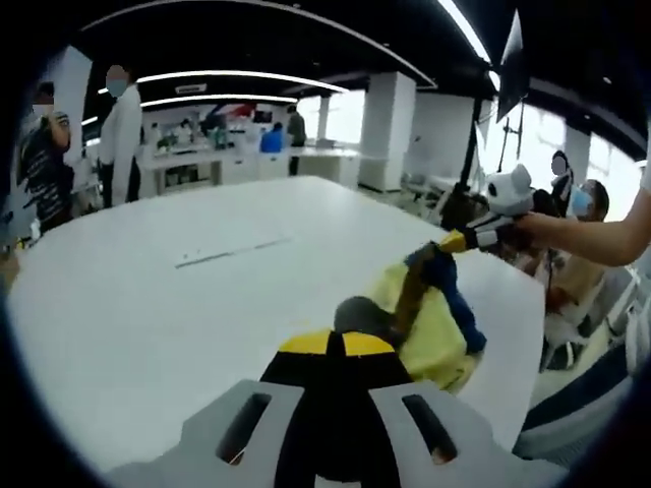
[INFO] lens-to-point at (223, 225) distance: 1.7 feet
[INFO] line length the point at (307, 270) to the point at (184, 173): 15.0 feet
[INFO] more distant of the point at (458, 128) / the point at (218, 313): the point at (458, 128)
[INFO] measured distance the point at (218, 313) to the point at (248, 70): 16.8 feet
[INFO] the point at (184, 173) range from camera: 11.5 feet
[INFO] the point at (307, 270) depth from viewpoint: 1.3 feet
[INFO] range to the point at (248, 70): 10.9 feet
